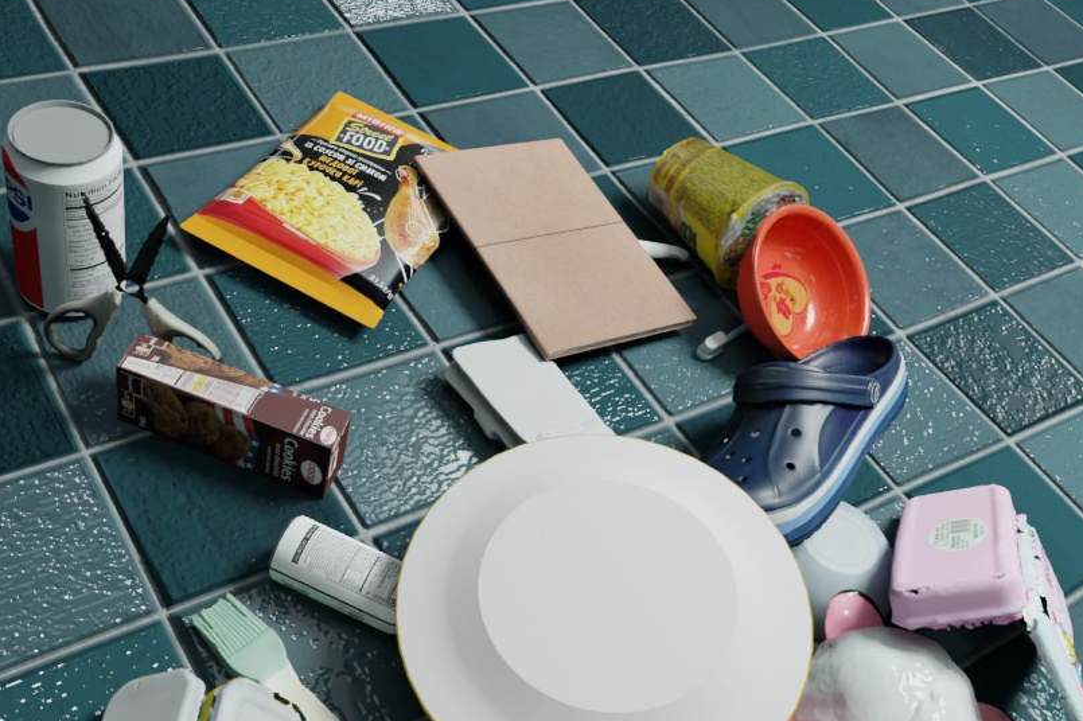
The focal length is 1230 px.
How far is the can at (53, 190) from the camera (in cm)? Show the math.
Edges: (57, 100), (80, 300)
Actual size: about 13.1 cm
Size in pixels = sqrt((80 - 57)^2 + (300 - 100)^2) = 201 px
Depth = focal length * actual size / size in pixels = 1230 * 13.1 / 201 = 80.2 cm
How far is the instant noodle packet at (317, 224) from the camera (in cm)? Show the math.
Edges: (182, 228), (454, 147)
Actual size: about 21.7 cm
Size in pixels = sqrt((454 - 182)^2 + (228 - 147)^2) = 284 px
Depth = focal length * actual size / size in pixels = 1230 * 21.7 / 284 = 94.0 cm
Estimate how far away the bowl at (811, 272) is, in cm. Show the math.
Edges: (801, 204), (801, 359)
Actual size: about 12.0 cm
Size in pixels = 359 - 204 = 155 px
Depth = focal length * actual size / size in pixels = 1230 * 12.0 / 155 = 95.2 cm
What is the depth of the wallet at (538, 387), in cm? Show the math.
Edges: (453, 350), (612, 433)
Actual size: about 12.4 cm
Size in pixels = sqrt((612 - 453)^2 + (433 - 350)^2) = 179 px
Depth = focal length * actual size / size in pixels = 1230 * 12.4 / 179 = 85.2 cm
